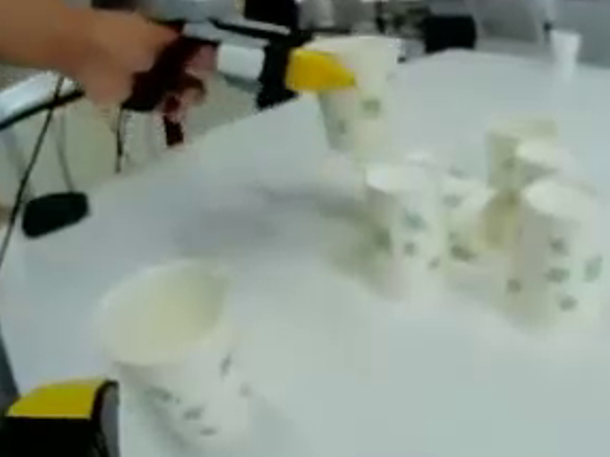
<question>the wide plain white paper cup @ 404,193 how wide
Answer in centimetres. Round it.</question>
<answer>5 centimetres</answer>
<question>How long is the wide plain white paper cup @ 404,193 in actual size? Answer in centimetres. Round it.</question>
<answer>9 centimetres</answer>
